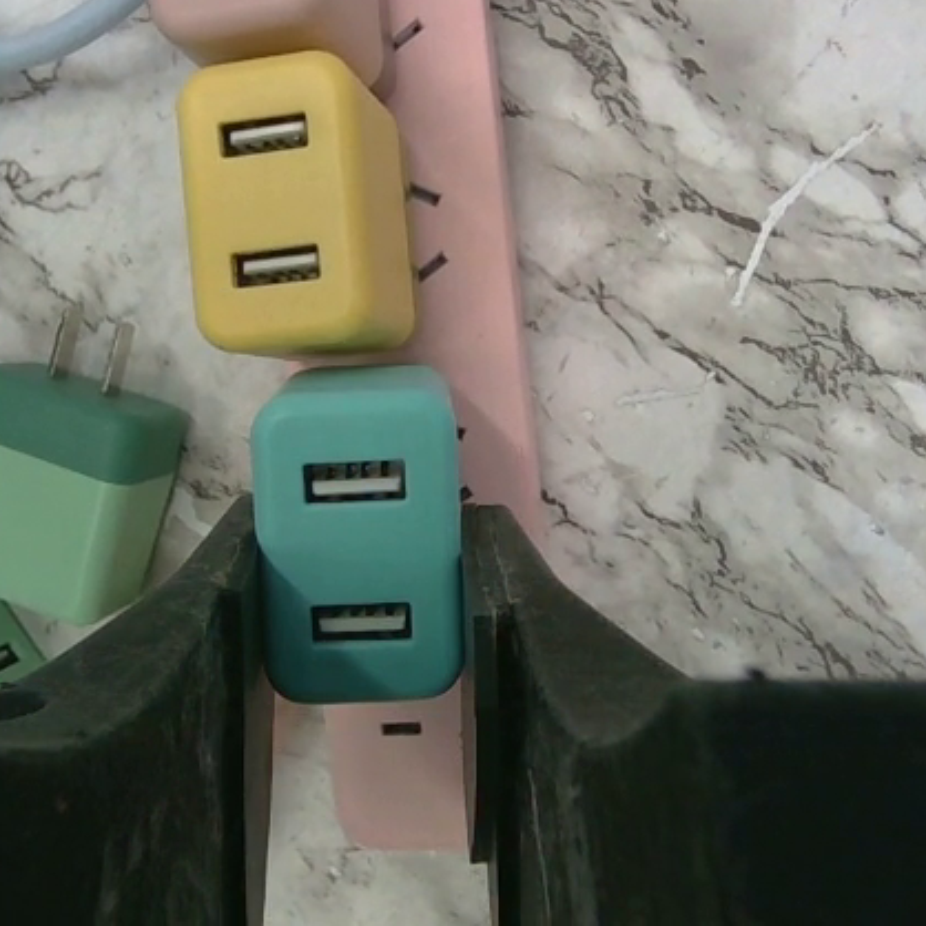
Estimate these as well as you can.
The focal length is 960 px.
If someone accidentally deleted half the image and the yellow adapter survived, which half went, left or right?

right

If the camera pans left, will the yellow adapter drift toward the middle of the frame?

yes

